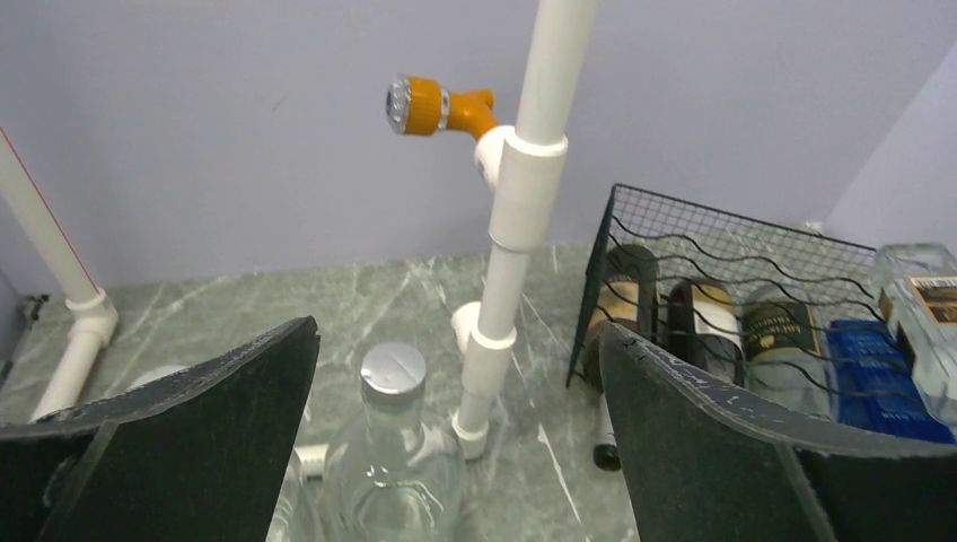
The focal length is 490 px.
Are my finger tips less than 68 mm off from the white pipe post located at (508, 226)? No.
